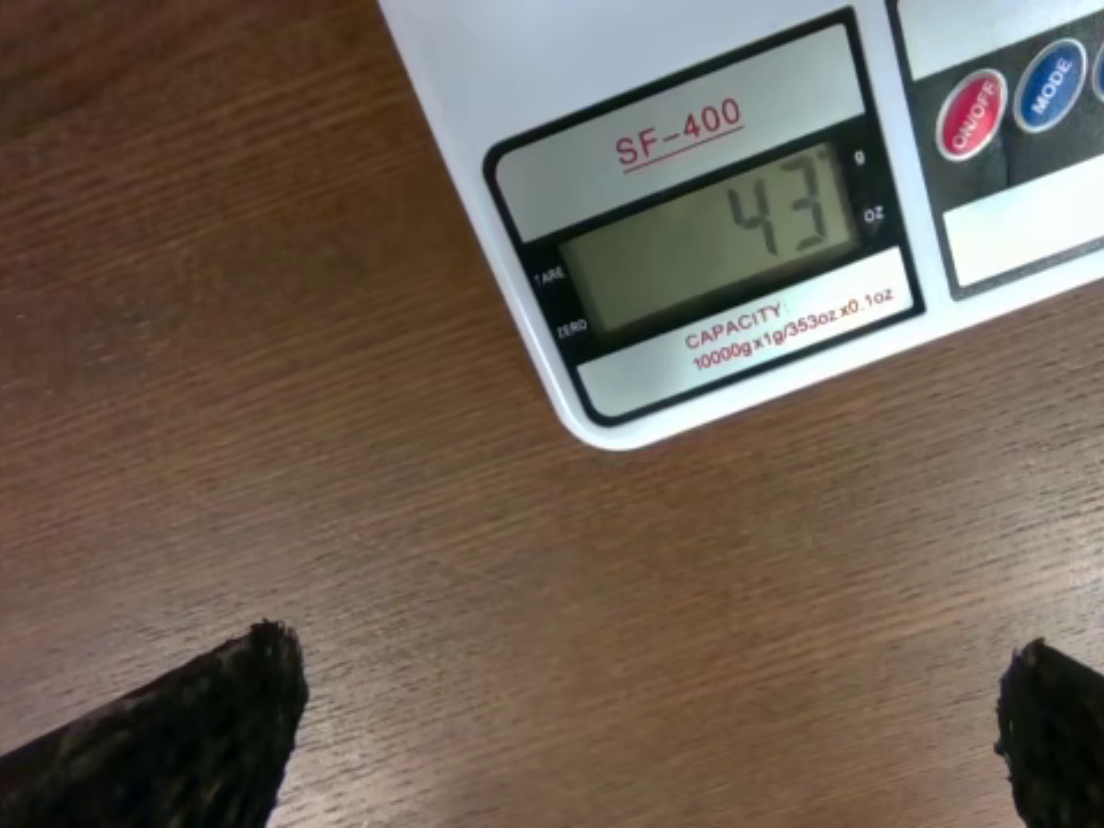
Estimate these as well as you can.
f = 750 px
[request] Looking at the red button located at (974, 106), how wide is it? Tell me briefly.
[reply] I'd say 0.011 m.
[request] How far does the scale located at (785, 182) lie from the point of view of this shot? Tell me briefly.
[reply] Roughly 0.135 m.
